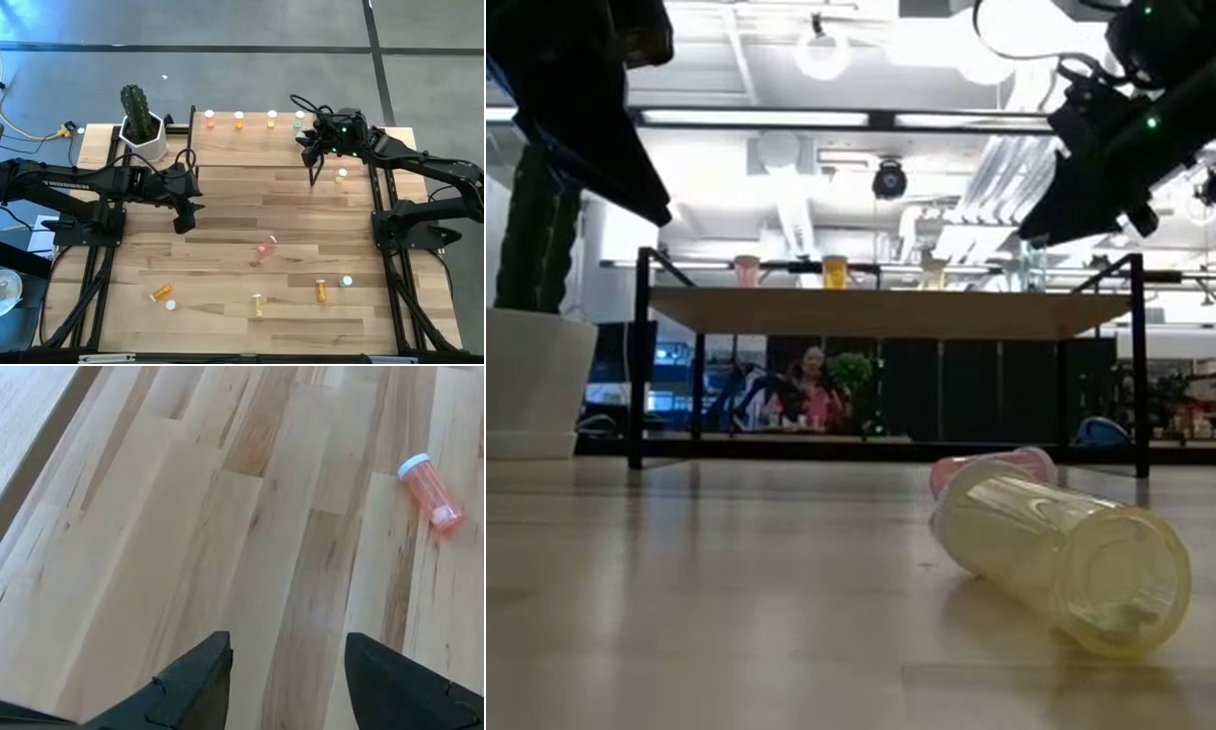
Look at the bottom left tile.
the pink bottle near (433, 491) lateral offset from the fingertips (cm) = right: 12.5
wrist frame vert delta from the tool axis to the pink bottle near (433, 491) (cm) = up: 2.0
forward gap from the fingertips along the gripper's pointing direction to the pink bottle near (433, 491) (cm) = 21.2
